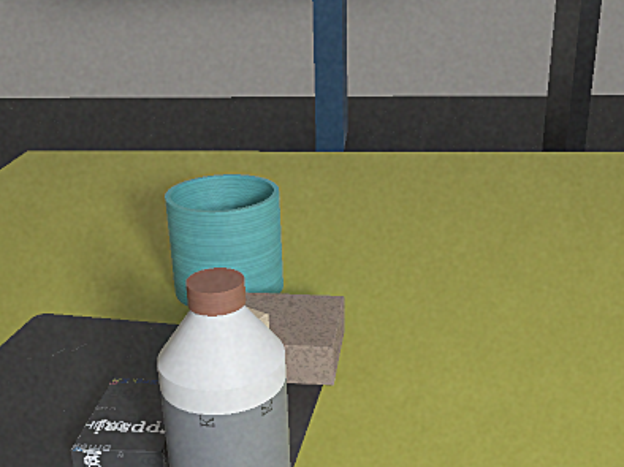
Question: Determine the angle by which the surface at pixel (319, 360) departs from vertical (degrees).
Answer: approx. 0 deg

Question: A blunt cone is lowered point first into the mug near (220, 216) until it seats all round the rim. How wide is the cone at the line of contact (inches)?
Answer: approx. 3.6 inches

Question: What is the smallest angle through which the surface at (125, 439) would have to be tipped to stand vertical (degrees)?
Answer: approx. 90 deg

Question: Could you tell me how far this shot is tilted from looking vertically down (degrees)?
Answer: approx. 67 deg

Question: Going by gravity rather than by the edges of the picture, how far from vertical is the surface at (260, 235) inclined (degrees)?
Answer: approx. 0 deg

